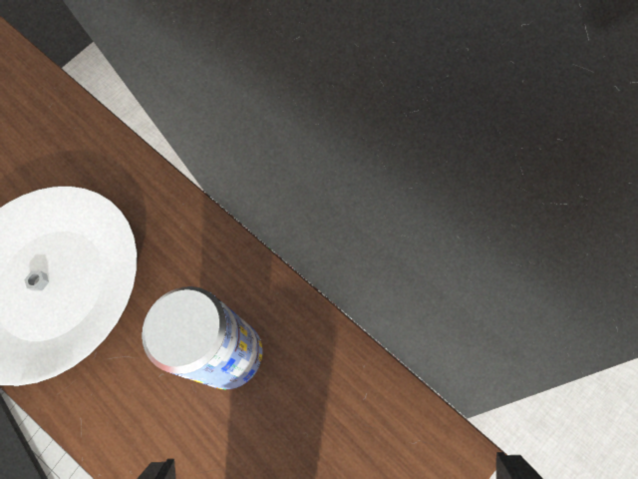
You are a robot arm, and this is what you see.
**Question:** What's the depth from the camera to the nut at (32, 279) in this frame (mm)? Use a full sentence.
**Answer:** The nut at (32, 279) sits 537 millimeters from the camera.

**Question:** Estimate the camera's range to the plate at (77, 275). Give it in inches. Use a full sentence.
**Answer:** The distance from the camera to the plate at (77, 275) is 21.1 inches.

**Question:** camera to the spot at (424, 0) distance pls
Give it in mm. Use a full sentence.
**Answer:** The spot at (424, 0) lies at roughly 227 millimeters from the camera.

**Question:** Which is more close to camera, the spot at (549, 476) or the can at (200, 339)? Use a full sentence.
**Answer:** Weighing the spot at (549, 476) against the can at (200, 339) for camera distance, the nearer is the can at (200, 339).

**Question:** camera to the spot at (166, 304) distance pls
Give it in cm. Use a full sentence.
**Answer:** The spot at (166, 304) lies at roughly 38.2 centimeters from the camera.

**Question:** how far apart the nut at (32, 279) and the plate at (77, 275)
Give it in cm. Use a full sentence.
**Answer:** The nut at (32, 279) and the plate at (77, 275) are 4.9 centimeters apart.

